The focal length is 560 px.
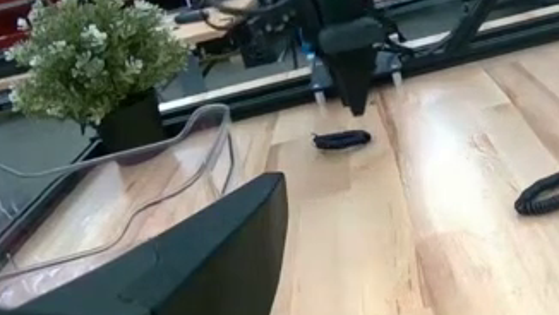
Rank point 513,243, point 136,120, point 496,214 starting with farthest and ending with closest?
point 136,120
point 496,214
point 513,243

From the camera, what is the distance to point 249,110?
77.9cm

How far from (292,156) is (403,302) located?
28.2 centimetres

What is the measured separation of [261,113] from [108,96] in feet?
0.64

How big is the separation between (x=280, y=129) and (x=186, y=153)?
12.1 cm

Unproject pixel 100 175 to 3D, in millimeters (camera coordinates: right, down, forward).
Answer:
(-216, 20, 748)

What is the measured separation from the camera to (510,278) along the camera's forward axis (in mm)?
342

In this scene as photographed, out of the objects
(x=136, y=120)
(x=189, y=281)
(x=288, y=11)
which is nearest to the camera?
(x=189, y=281)

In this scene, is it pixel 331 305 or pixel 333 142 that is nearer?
pixel 331 305

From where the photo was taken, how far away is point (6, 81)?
2.03 m

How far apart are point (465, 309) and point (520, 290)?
36 mm

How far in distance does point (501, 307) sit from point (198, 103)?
57.7 centimetres

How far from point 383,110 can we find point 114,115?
0.32 m

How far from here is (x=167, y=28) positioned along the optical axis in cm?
71.6

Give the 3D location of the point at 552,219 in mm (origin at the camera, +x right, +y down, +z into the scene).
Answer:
(196, 47, 377)

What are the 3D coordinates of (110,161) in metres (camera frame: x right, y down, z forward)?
(-0.208, 0.003, 0.760)

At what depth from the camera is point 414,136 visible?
0.57 meters

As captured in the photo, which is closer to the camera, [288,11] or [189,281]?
[189,281]

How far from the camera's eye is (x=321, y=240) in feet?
1.49

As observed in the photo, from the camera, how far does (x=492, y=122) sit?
0.54 metres

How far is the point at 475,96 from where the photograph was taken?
2.002ft

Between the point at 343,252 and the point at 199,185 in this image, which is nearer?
the point at 343,252

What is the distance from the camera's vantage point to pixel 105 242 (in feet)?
1.89
